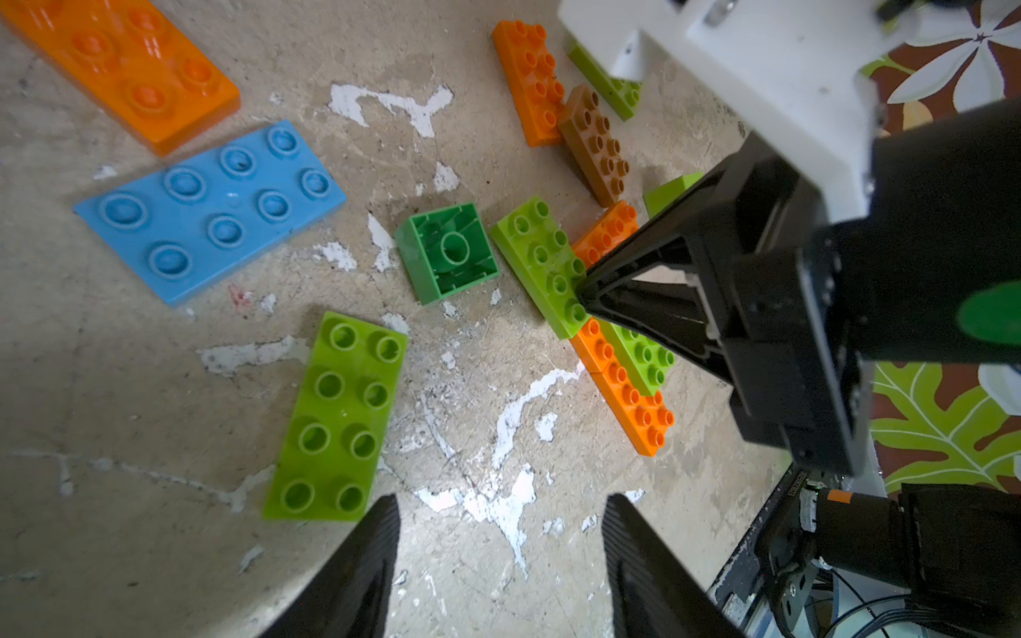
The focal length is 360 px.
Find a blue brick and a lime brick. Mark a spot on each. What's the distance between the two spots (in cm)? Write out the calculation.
Blue brick: pixel (193, 220), depth ≈ 10.8 cm
Lime brick: pixel (529, 237), depth ≈ 17.3 cm
Difference across the image ≈ 10.6 cm
Depth difference = 17.3 - 10.8 = 6.5 cm
Total distance = √(difference across the image² + depth difference²) = √(10.6² + 6.5²) = 12.4 cm
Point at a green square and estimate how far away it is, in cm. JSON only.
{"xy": [320, 488], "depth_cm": 11.6}
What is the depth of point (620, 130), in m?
0.265
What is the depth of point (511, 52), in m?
0.197
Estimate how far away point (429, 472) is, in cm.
14.9
